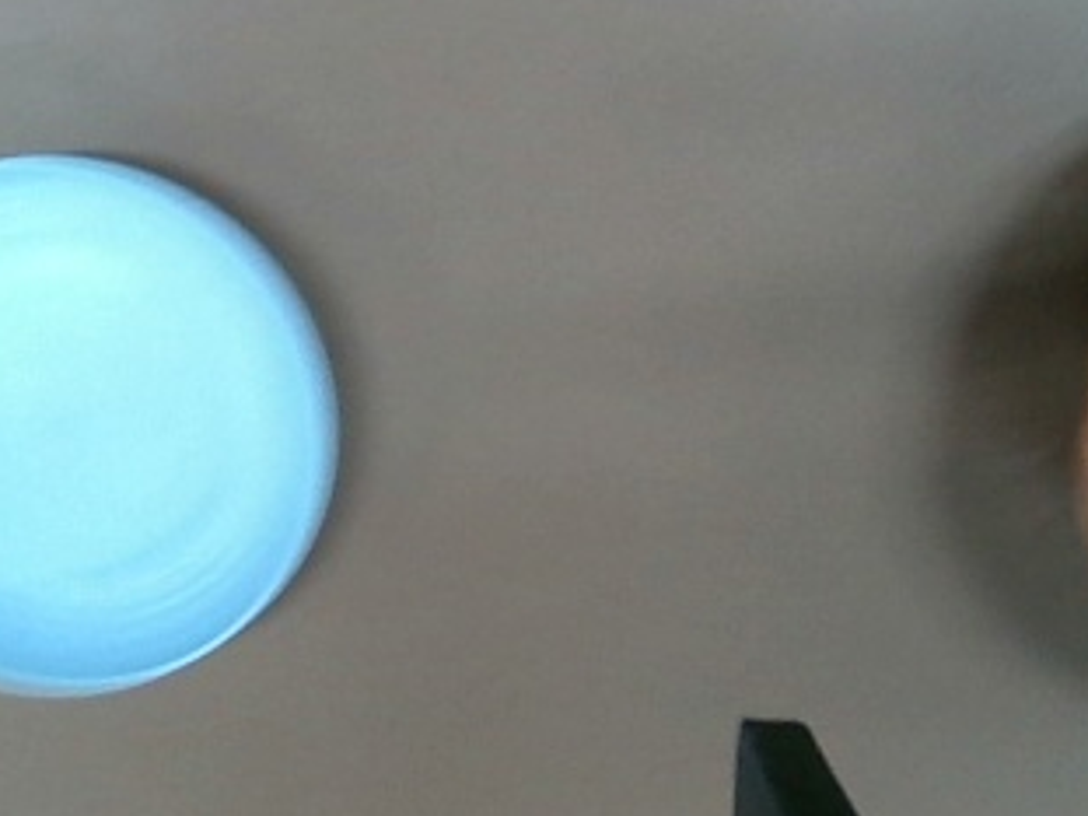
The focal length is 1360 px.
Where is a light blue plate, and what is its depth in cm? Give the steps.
Location: (54, 411)
Edges: (50, 159), (50, 695)
Span in the image = 695 - 159 = 536 px
Actual span: about 20.1 cm
Depth = focal length * actual span / span in the image = 1360 * 20.1 / 536 = 51.0 cm
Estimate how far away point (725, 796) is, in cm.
54.5
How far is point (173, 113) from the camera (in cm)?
49.5
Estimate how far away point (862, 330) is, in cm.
50.9
